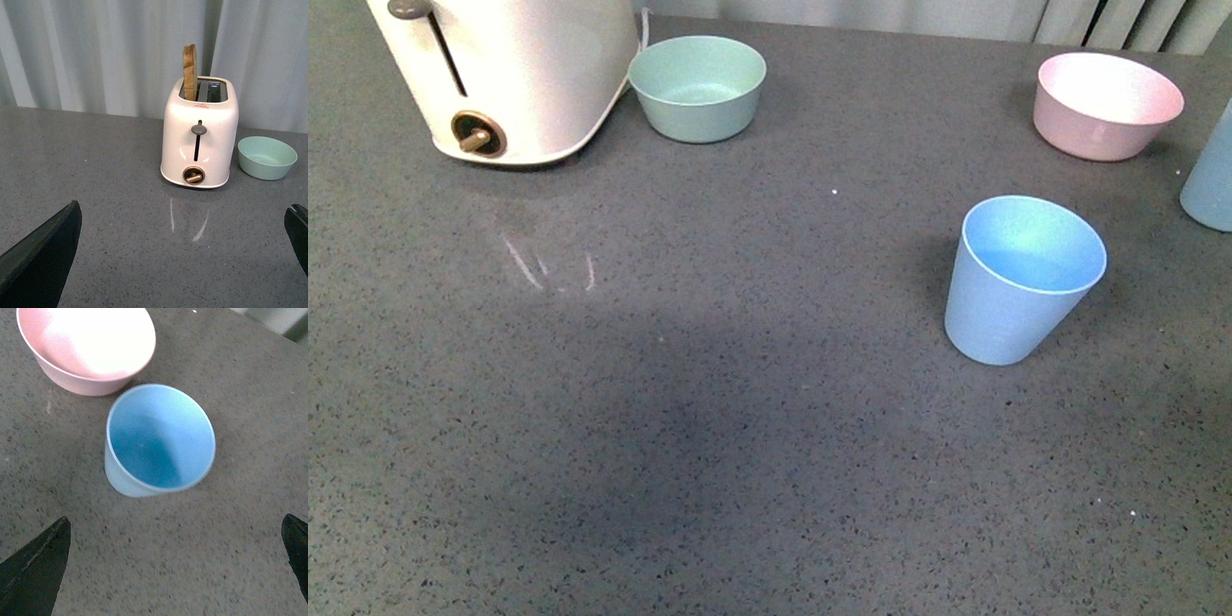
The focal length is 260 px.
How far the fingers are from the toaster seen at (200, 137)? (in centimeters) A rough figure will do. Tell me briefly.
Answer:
Right now, the toaster seen at (200, 137) is 32cm from the gripper tips.
